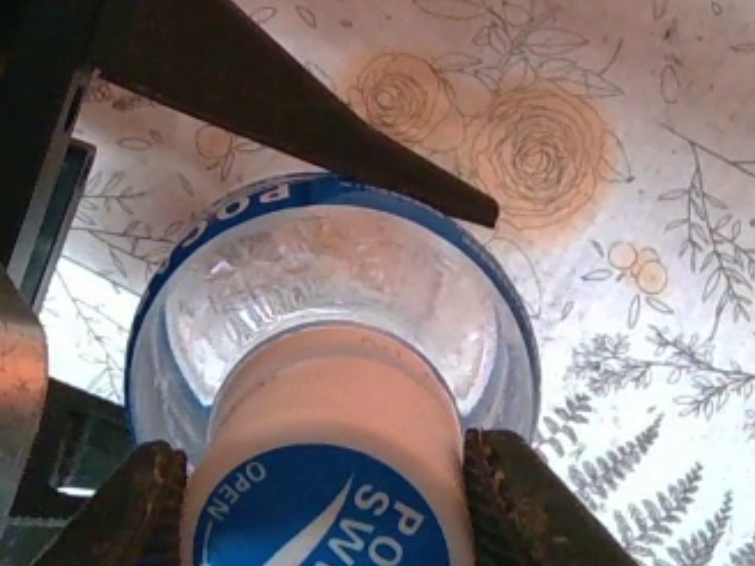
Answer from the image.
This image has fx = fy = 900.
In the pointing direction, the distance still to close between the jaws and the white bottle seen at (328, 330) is 20 millimeters.
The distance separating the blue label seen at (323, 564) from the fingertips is 10 millimeters.
